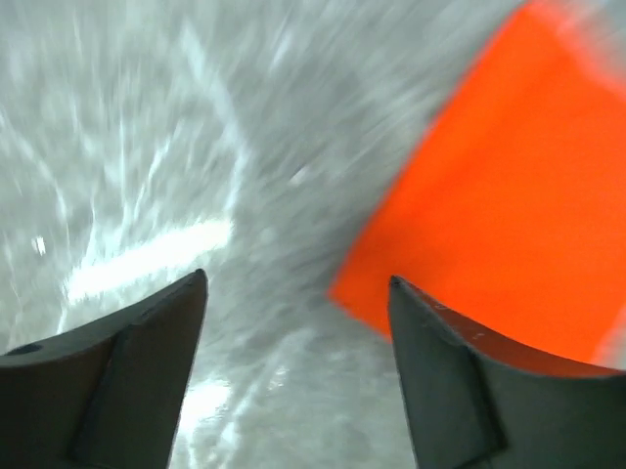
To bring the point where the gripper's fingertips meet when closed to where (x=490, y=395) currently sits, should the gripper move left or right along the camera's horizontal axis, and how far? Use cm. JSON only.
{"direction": "right", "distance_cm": 3.6}

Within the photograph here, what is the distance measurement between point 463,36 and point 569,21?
9.2 centimetres

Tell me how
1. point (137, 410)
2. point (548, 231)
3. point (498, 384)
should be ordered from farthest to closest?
point (548, 231) → point (137, 410) → point (498, 384)

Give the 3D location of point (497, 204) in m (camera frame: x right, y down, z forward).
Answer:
(0.137, -0.024, 0.281)

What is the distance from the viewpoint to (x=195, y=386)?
26.0 cm

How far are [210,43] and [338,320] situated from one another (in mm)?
214

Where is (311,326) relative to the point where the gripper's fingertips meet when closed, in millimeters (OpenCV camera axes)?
(6, 46, 122)

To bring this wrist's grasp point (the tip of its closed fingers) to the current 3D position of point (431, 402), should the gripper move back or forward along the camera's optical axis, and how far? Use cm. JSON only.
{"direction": "back", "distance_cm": 5.3}

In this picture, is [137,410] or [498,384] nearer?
[498,384]

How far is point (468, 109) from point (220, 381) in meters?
0.26

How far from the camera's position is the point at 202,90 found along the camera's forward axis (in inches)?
10.30

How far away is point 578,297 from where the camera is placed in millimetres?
294

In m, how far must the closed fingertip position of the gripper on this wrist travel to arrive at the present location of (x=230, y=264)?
0.12

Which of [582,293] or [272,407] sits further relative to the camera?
[582,293]

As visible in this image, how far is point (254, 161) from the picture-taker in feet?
0.87

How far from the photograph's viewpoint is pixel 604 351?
29.7 centimetres

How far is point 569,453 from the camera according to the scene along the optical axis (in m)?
0.05

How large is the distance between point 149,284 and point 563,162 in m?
0.31

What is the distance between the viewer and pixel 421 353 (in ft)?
0.35

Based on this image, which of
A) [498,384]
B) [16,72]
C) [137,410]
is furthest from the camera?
[16,72]

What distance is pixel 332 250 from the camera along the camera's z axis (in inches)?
10.75

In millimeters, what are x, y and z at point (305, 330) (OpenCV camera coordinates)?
(-4, 66, 271)

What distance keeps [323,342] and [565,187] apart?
0.22m

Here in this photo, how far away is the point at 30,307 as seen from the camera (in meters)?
0.25

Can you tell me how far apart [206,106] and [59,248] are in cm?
13.6

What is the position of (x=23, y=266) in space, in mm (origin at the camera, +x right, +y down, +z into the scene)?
(-187, 19, 246)

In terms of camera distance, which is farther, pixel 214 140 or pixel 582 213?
pixel 582 213
